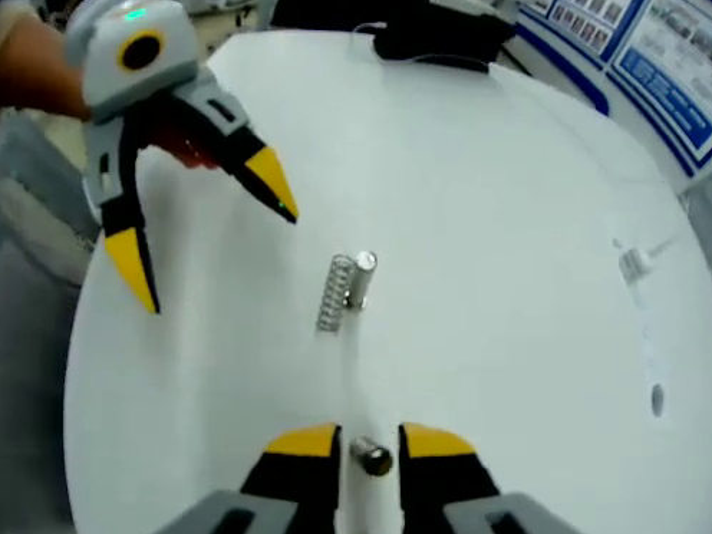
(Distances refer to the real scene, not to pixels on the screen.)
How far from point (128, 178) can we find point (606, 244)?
47.3 centimetres

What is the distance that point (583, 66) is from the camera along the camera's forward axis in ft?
5.424

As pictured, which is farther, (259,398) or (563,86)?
(563,86)

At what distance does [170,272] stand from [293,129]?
19.0 cm

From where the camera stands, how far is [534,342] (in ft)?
0.694

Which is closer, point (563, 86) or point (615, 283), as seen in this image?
point (615, 283)

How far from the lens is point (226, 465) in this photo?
0.479ft

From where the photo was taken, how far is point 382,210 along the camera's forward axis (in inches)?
9.98

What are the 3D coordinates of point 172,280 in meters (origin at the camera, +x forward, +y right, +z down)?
(0.200, -0.139, 0.009)

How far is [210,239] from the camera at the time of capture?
22.1 cm

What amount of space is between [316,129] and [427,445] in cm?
30.3

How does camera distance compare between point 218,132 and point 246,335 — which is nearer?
point 218,132

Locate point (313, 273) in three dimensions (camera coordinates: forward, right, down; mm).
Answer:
(218, -31, 5)

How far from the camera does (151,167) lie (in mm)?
252

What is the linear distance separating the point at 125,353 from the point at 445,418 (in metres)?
0.233

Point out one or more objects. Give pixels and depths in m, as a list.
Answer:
- loose spring (335, 294): 0.209 m

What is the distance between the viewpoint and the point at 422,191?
27.0 cm

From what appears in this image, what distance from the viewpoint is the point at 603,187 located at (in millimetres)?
351
